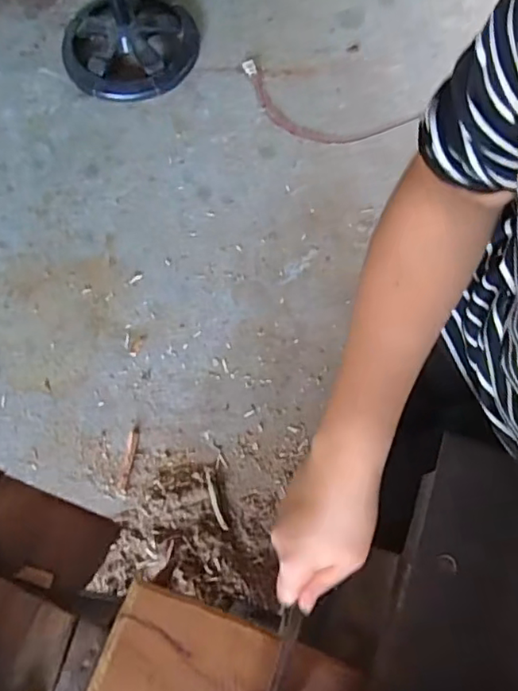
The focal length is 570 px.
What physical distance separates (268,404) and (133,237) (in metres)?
0.576

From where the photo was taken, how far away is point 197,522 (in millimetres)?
1305

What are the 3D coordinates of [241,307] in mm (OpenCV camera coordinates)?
(-43, -100, 1470)

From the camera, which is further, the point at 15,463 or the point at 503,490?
the point at 15,463

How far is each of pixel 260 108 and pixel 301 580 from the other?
1507 mm

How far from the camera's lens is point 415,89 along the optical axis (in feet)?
5.454

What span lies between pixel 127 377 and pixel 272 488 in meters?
0.441

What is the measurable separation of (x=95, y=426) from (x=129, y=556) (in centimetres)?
30.5

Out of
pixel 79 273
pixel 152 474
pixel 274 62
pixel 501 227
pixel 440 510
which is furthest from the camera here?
pixel 274 62

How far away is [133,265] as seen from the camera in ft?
4.943

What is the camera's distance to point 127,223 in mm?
1547

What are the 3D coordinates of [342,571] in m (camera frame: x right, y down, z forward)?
(0.062, 0.165, 0.429)

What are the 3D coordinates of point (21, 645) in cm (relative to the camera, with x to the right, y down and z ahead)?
(-17.1, 21.6, 43.0)

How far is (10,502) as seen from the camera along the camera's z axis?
483 mm

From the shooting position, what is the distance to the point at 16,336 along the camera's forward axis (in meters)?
1.458

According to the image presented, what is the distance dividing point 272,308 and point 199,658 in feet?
3.568

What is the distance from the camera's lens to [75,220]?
5.074 feet

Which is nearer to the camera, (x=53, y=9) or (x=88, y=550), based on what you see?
(x=88, y=550)

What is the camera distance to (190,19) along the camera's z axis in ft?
5.840

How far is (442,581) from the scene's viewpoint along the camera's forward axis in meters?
0.486

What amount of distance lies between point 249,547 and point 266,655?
0.846 m

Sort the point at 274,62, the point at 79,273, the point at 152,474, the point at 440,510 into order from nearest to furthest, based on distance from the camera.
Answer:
the point at 440,510 → the point at 152,474 → the point at 79,273 → the point at 274,62
